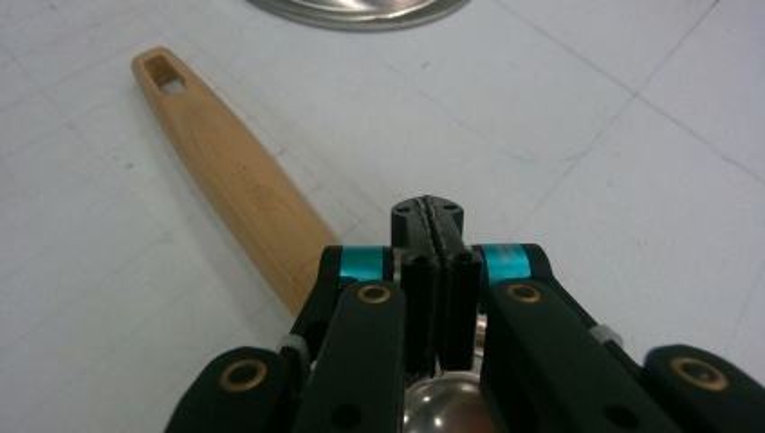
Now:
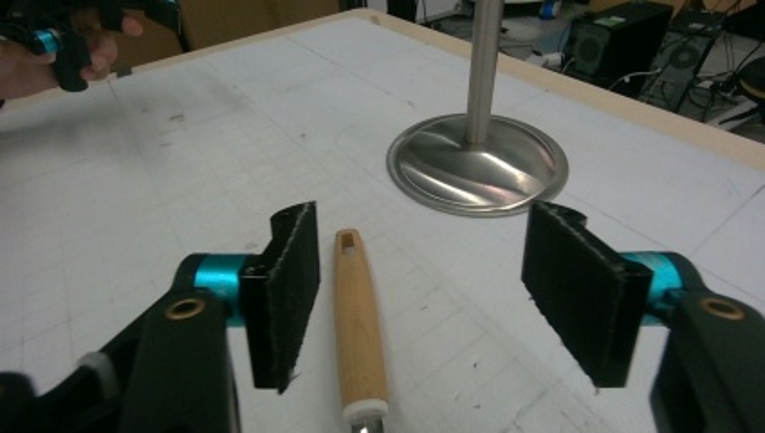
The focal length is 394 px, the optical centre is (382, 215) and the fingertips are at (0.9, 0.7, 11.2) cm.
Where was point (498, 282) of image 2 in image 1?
[381, 139]
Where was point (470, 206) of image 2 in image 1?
[339, 12]
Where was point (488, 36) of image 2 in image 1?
out of view
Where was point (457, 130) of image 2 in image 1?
out of view
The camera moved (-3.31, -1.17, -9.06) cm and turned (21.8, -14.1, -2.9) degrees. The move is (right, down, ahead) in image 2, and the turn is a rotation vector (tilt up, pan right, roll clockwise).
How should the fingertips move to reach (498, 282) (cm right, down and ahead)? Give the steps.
Same point in image 1: (381, 139)
Lens distortion: small
Corrected for the turn = (381, 139) rotated by (-21.8, 14.1, 2.9) degrees = (481, 294)
Shift in x = 481 - 498 = -17 px
Pixels from centre = 481 - 382 = 99 px
Depth = (focal length * move right - pixels from centre * move ahead) / shift = (394 * (-3.31) - 99 * (-9.06)) / (-17) = (-1304.14 - (-896.94)) / (-17) = -407.2 / (-17) = 24.0 cm
Right of the camera = (x - centre x) * depth / focal length = (498 - 382) * 24.0 / 394 = 7.1 cm
Down from the camera = (y - centre y) * depth / focal length = (282 - 215) * 24.0 / 394 = 4.1 cm
From the fingertips = (right, down, depth) - fingertips = (7.1, 4.1, 24.0) - (0.9, 0.7, 11.2) = (6.2, 3.4, 12.8) cm
Between the fingers? no
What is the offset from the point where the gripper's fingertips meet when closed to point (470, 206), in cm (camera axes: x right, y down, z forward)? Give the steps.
Same point in image 1: (339, 12)
Lens distortion: small
Corrected for the turn = (339, 12) rotated by (-21.8, 14.1, 2.9) degrees = (443, 178)
Shift in y = 178 - 206 = -28 px
Pixels from centre = 178 - 215 = -37 px
Depth = (focal length * move down - pixels from centre * move ahead) / shift = (394 * (-1.17) - (-37) * (-9.06)) / (-28) = (-460.98 - 335.22) / (-28) = -796.2 / (-28) = 28.4 cm
Right of the camera = (x - centre x) * depth / focal length = (470 - 382) * 28.4 / 394 = 6.3 cm
Down from the camera = (y - centre y) * depth / focal length = (206 - 215) * 28.4 / 394 = -0.6 cm
From the fingertips = (right, down, depth) - fingertips = (6.3, -0.6, 28.4) - (0.9, 0.7, 11.2) = (5.4, -1.3, 17.2) cm
Between the fingers? no
